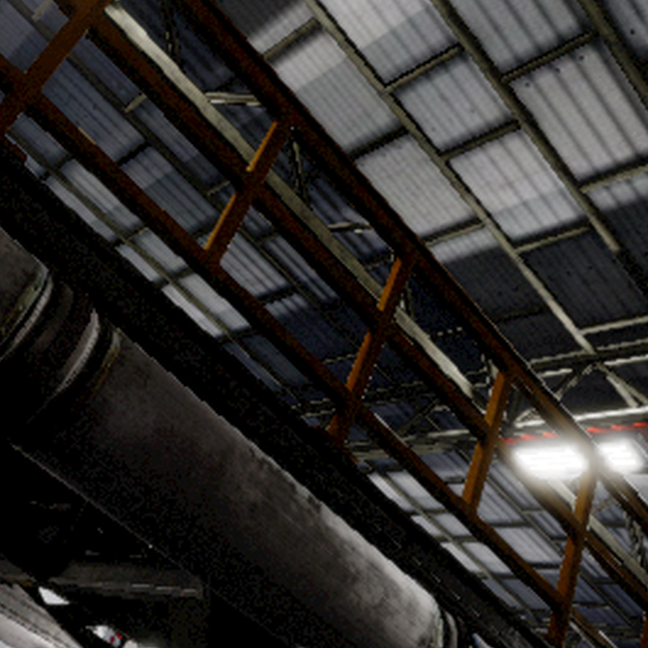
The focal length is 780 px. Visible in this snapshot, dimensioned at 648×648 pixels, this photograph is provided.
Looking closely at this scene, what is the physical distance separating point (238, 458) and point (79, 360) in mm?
644

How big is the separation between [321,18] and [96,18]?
4.93m

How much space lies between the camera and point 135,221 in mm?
10973

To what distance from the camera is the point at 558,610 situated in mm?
4708

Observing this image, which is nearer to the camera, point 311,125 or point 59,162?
point 311,125

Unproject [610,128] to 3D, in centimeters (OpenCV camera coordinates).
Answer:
(245, -172, 791)

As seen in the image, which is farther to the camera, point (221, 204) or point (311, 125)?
point (221, 204)

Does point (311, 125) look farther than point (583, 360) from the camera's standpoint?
No

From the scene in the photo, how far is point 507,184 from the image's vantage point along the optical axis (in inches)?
342

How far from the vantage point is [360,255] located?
1015cm

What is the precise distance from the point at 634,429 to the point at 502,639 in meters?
5.14

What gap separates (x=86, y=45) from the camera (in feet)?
28.9

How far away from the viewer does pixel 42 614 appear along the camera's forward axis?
635 centimetres

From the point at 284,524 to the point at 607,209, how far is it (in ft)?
22.6

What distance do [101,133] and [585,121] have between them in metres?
5.51

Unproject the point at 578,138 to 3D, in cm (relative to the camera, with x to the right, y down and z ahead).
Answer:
(223, -168, 807)

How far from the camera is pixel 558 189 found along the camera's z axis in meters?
8.58

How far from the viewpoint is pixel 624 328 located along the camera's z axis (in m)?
9.80

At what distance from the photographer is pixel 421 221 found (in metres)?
9.42

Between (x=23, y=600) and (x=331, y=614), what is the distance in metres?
4.60

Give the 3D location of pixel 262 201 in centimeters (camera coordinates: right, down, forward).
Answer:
(-31, -54, 362)
